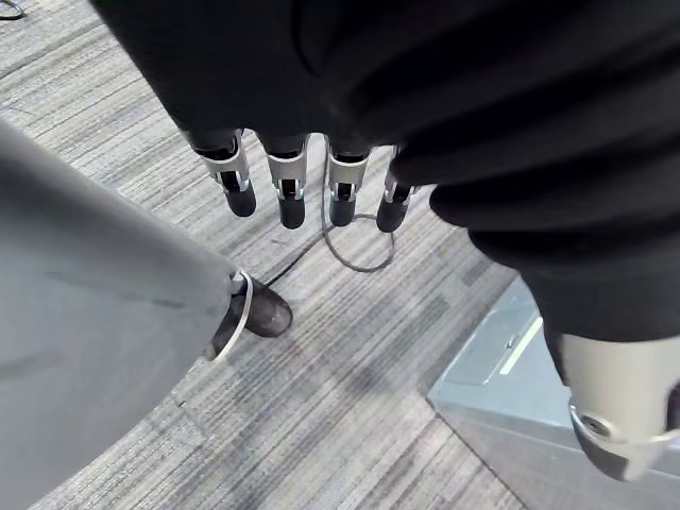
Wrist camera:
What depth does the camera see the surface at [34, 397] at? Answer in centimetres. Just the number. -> 10.9
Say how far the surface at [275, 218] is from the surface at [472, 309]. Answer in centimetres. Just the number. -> 36.9
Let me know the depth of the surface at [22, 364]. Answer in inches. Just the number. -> 4.0
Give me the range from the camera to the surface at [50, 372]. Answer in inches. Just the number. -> 4.4
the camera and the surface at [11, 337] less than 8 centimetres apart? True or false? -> false
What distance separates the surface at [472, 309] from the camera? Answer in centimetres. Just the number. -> 55.4
